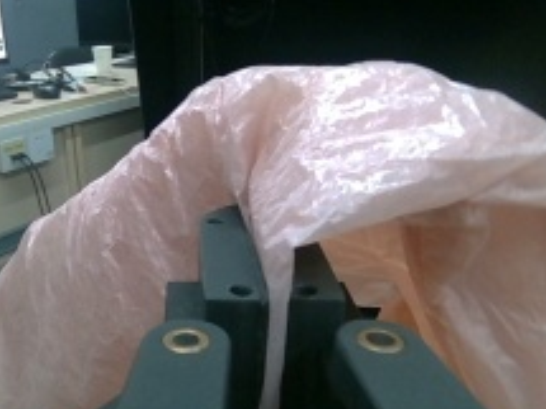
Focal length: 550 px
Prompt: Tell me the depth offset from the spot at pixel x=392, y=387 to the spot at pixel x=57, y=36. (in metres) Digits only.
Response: 4.36

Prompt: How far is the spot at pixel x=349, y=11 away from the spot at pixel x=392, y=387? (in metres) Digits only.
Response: 1.37

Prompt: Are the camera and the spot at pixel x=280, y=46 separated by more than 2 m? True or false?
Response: false

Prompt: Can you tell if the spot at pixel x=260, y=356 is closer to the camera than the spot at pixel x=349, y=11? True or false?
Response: true

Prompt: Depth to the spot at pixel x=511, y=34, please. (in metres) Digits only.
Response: 1.18

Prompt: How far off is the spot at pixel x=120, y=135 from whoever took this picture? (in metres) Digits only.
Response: 1.72

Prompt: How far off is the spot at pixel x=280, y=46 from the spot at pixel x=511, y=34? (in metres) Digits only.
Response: 0.55

